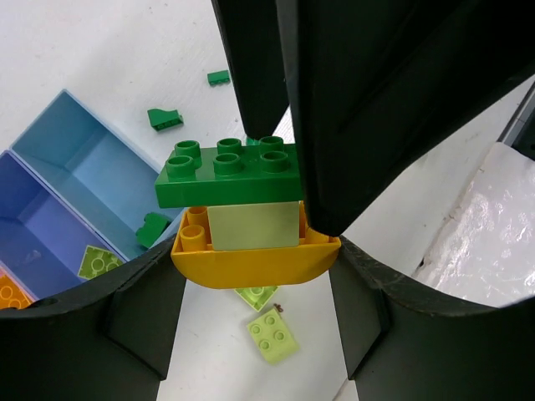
Measuring the gap starting at the dark green brick @ [152, 228] and ending at the gripper, which direction would the ruler point, from the camera's view, left or right?
(A) left
(B) right
B
Suppose the dark green brick @ [152, 228] gets nudged to the right in the picture; would it end up more centred?
(A) no
(B) yes
B
